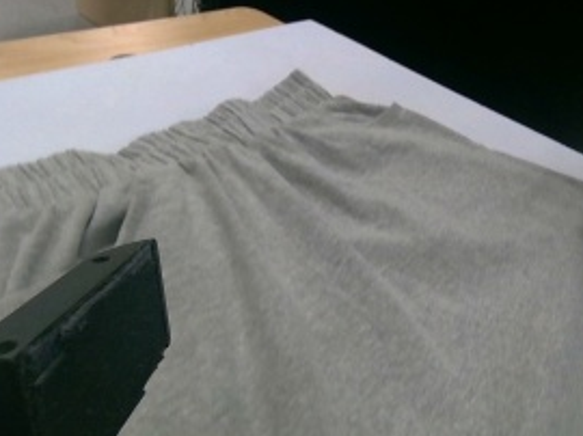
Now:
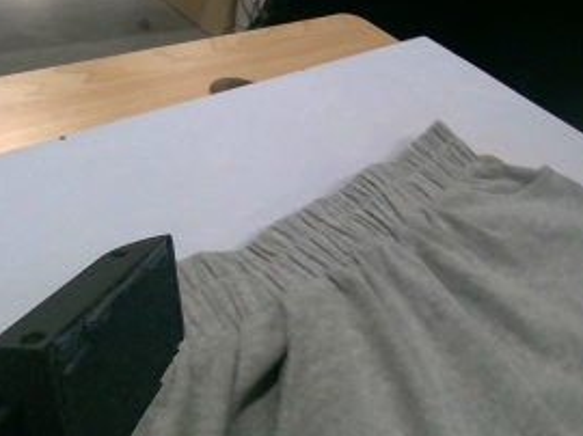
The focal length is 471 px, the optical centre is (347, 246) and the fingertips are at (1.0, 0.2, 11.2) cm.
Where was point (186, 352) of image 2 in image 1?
[51, 204]
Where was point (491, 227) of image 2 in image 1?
[331, 139]
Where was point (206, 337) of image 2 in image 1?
[70, 196]
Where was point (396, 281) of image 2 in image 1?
[237, 169]
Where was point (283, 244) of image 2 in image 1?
[147, 148]
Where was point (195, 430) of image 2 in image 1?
[55, 246]
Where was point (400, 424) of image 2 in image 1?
[222, 248]
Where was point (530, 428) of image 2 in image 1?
[333, 256]
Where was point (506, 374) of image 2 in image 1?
[318, 223]
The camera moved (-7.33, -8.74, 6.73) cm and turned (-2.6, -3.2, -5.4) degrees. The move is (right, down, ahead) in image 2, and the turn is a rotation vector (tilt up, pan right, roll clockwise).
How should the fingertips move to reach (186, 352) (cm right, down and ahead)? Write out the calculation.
Match in image 1: (51, 204)
Lens distortion: small
Without the rotation = (51, 204) rotated by (2.6, 3.2, 5.4) degrees = (91, 158)
Shift in y = 158 - 352 = -194 px
Pixels from centre = 158 - 246 = -88 px
Depth = (focal length × move down - pixels from centre × move ahead) / shift = (471 × (-8.74) - (-88) × 6.73) / (-194) = (-4116.54 - (-592.24)) / (-194) = -3524.3 / (-194) = 18.2 cm
Right of the camera = (x - centre x) × depth / focal length = (186 - 347) × 18.2 / 471 = -6.2 cm
Down from the camera = (y - centre y) × depth / focal length = (352 - 246) × 18.2 / 471 = 4.1 cm
From the fingertips = (right, down, depth) - fingertips = (-6.2, 4.1, 18.2) - (1.0, 0.2, 11.2) = (-7.2, 3.9, 7.0) cm
Between the fingers? no
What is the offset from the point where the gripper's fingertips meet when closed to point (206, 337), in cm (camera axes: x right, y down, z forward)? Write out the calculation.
Match in image 1: (70, 196)
Lens distortion: small
Without the rotation = (70, 196) rotated by (2.6, 3.2, 5.4) degrees = (109, 152)
Shift in y = 152 - 337 = -185 px
Pixels from centre = 152 - 246 = -94 px
Depth = (focal length × move down - pixels from centre × move ahead) / shift = (471 × (-8.74) - (-94) × 6.73) / (-185) = (-4116.54 - (-632.62)) / (-185) = -3483.92 / (-185) = 18.8 cm
Right of the camera = (x - centre x) × depth / focal length = (206 - 347) × 18.8 / 471 = -5.6 cm
Down from the camera = (y - centre y) × depth / focal length = (337 - 246) × 18.8 / 471 = 3.6 cm
From the fingertips = (right, down, depth) - fingertips = (-5.6, 3.6, 18.8) - (1.0, 0.2, 11.2) = (-6.6, 3.4, 7.6) cm
Between the fingers? no
